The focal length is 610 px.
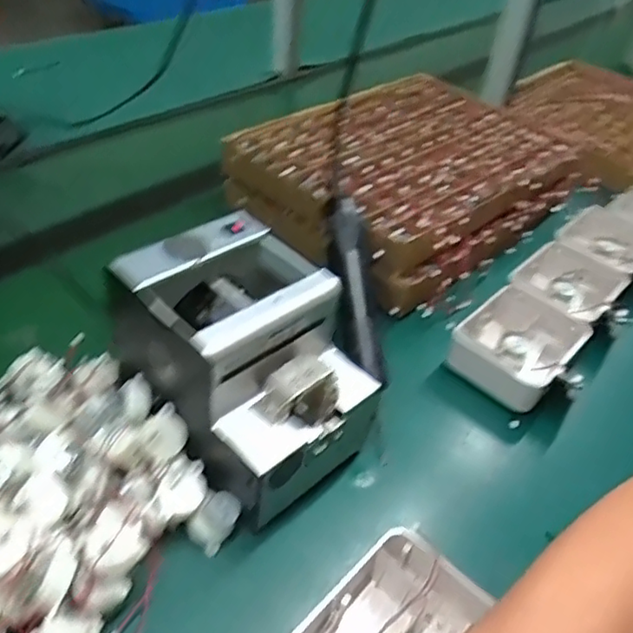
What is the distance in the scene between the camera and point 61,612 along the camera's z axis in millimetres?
368

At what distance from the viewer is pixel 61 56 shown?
1.372 metres

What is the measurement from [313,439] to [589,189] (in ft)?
2.018

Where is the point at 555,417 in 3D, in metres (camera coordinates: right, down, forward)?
(0.232, 0.098, 0.597)

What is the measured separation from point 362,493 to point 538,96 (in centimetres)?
85.4

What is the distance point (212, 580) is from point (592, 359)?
458 millimetres

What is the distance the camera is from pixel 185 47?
1032 millimetres

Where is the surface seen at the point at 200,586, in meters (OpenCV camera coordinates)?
(-0.080, 0.187, 0.425)

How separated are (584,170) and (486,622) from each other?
698mm

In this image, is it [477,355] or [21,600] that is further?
[477,355]

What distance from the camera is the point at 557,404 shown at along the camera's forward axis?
1.979 ft

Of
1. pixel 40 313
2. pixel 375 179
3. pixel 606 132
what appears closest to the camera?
pixel 375 179

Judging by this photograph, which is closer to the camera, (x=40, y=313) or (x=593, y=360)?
(x=593, y=360)

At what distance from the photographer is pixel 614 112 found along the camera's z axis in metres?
1.113

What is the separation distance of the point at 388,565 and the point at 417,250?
310 millimetres

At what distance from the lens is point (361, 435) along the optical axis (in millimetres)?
522

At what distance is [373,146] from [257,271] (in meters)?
0.364

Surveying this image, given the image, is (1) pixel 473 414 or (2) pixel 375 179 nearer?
(1) pixel 473 414

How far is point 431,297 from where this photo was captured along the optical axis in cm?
65.5

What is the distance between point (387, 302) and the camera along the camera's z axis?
65.3 cm

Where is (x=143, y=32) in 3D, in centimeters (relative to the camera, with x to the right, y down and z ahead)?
(-36.7, -60.2, 130.2)

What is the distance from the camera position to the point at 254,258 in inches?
20.24

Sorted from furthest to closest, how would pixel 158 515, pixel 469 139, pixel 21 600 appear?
pixel 469 139
pixel 158 515
pixel 21 600
